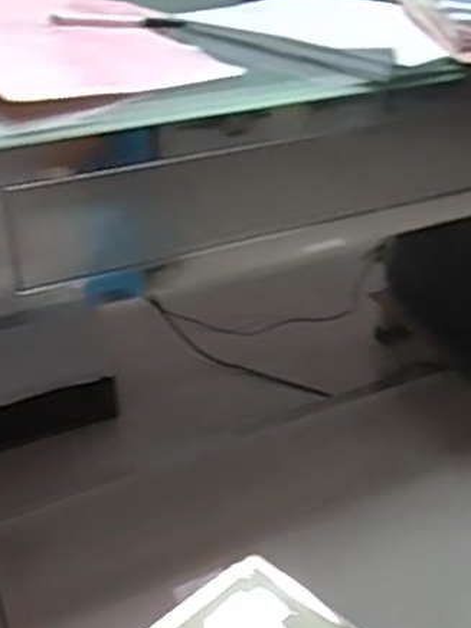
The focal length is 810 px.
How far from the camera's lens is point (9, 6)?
89.9cm

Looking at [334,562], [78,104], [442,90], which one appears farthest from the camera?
[334,562]

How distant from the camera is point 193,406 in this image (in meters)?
1.531

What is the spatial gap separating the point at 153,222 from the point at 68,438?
0.793 meters

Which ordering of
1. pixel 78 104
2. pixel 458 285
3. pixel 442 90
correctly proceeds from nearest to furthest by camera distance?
1. pixel 78 104
2. pixel 442 90
3. pixel 458 285

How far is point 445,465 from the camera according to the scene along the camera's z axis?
133.7 centimetres

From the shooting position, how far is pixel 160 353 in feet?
4.976

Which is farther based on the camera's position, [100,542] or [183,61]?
[100,542]

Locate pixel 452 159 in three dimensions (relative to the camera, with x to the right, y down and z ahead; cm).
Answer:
(23.0, -16.2, 86.1)

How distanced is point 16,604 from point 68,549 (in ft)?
0.324

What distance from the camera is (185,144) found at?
658 mm

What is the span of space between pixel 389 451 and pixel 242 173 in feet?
2.484

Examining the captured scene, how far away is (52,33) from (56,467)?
2.656 ft

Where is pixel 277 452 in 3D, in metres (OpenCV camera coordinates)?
(0.070, 0.233, 1.329)

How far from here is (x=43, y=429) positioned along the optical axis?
1.389 metres

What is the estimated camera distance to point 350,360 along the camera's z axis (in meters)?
1.628

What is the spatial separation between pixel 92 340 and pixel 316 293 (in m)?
0.457

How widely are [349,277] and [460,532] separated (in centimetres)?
54.1

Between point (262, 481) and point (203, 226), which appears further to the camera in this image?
point (262, 481)

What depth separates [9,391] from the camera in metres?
1.410

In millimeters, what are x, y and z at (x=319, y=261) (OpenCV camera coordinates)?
(166, -102, 1612)

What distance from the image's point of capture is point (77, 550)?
1.131 metres

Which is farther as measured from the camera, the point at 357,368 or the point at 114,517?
the point at 357,368
